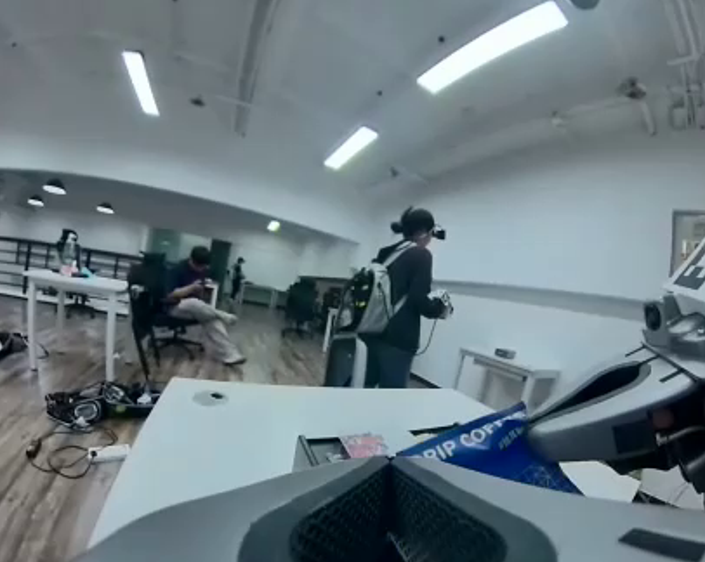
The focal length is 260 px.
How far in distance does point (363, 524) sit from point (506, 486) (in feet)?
0.170

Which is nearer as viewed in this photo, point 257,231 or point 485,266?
point 485,266

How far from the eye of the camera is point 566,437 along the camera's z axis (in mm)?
97

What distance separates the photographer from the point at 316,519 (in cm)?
5.3

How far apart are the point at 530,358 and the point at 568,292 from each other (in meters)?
0.733

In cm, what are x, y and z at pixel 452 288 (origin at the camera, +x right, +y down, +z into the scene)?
(126.8, 7.6, 321.4)

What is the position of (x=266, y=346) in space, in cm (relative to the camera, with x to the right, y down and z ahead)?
(-127.6, 92.4, 372.6)

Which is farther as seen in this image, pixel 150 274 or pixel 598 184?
pixel 150 274

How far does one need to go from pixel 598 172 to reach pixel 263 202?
4567 mm

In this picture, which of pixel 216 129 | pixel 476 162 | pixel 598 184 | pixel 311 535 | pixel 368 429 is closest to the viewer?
pixel 311 535

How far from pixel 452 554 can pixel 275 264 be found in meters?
5.647

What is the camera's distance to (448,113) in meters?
2.794

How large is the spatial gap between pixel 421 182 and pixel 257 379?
144.37 inches

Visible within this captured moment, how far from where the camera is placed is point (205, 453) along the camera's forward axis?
0.279 meters

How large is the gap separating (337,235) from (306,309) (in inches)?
60.68

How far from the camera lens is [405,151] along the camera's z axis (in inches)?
145.82

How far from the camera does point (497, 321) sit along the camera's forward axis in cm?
255.3

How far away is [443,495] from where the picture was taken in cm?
5.8

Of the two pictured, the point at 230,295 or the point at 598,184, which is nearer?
the point at 598,184

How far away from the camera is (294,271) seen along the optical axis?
222.65 inches

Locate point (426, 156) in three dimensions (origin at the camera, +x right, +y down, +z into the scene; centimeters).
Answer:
(101.8, -182.4, 363.5)

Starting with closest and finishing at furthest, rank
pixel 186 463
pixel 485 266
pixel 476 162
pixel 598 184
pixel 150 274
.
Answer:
1. pixel 186 463
2. pixel 598 184
3. pixel 150 274
4. pixel 485 266
5. pixel 476 162

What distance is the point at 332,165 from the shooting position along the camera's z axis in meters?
3.785
